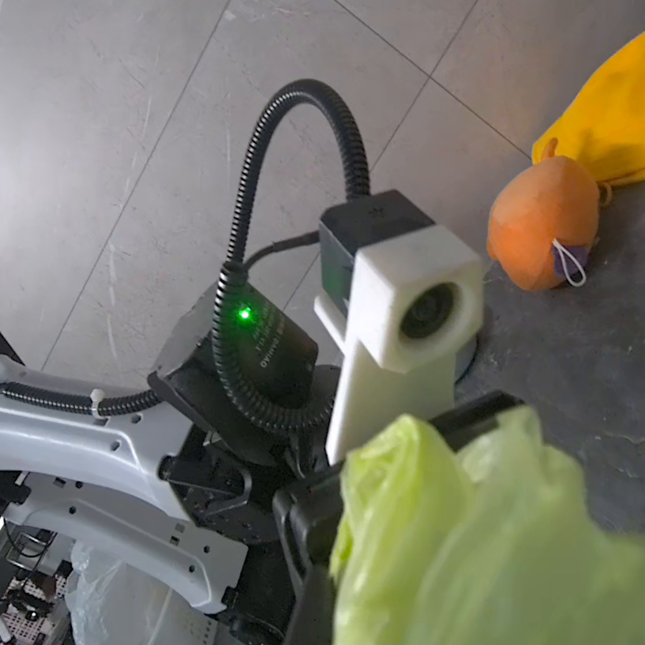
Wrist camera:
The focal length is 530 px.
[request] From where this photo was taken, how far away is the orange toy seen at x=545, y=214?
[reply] 46.1 centimetres
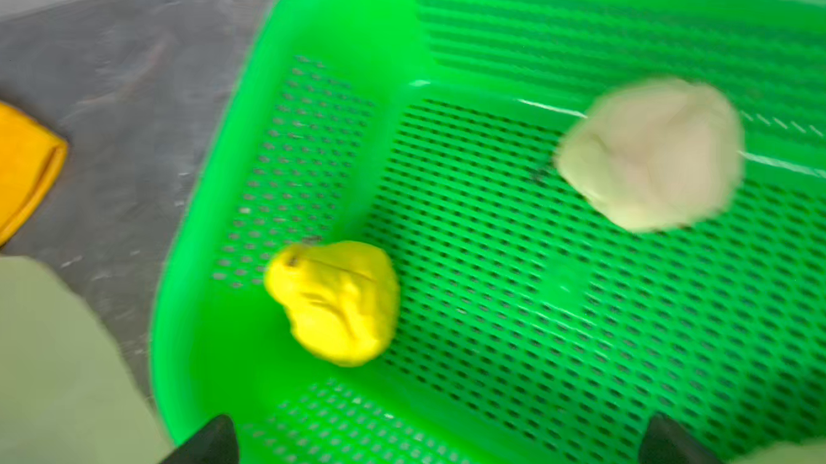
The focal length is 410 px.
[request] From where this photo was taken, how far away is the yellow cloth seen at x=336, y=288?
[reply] 22.9 centimetres
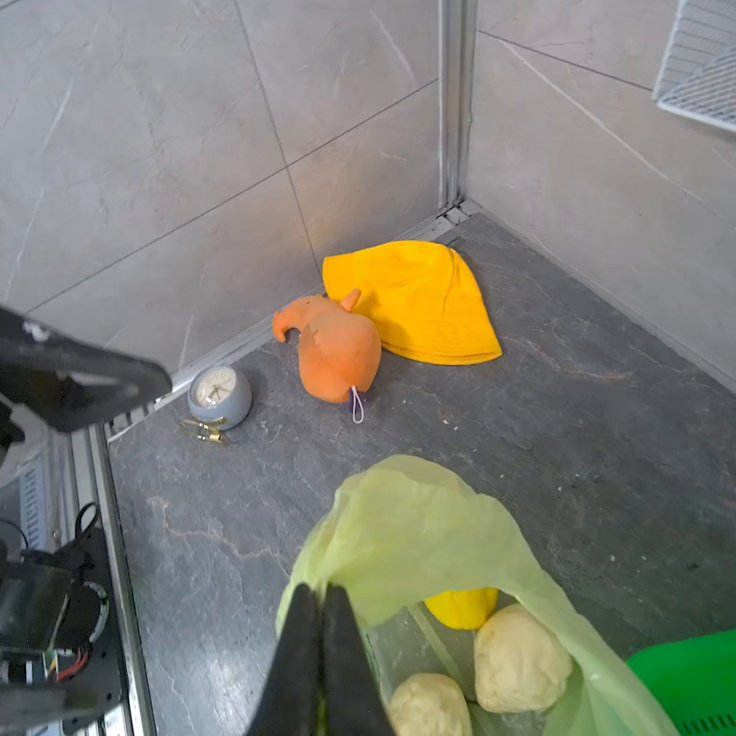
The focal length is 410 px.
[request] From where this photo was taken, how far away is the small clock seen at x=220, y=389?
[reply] 55.8 centimetres
